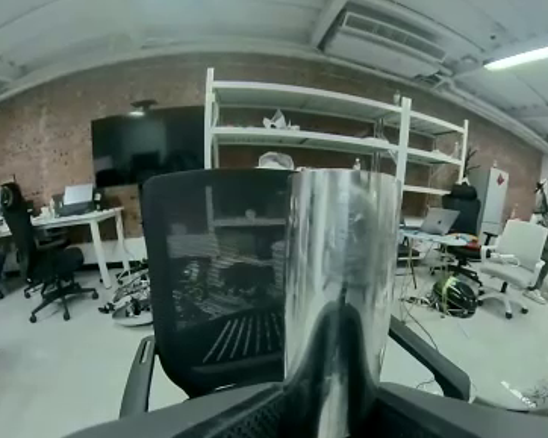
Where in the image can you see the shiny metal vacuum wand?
(339, 252)

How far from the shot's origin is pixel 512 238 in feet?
5.44

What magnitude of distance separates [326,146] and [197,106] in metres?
1.53

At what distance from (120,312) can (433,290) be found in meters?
2.70

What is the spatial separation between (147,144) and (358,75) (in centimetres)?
277.9

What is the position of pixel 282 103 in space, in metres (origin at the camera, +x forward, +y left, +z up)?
(2.726, -0.063, 1.370)

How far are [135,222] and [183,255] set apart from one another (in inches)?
111.41

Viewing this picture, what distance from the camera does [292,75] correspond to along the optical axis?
114.69 inches

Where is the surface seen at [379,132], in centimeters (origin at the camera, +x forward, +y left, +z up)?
(301.4, -140.5, 126.6)

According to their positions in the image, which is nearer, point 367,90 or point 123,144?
point 123,144

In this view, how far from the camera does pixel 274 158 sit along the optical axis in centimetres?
248.4

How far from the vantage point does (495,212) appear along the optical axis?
9.398ft

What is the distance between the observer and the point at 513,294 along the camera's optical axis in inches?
66.34

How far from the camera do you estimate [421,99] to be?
121.96 inches

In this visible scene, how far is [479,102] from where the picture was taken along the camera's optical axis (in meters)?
2.81

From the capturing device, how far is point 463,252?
6.888 ft

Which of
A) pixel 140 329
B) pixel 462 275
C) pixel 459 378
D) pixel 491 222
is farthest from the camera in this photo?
pixel 491 222
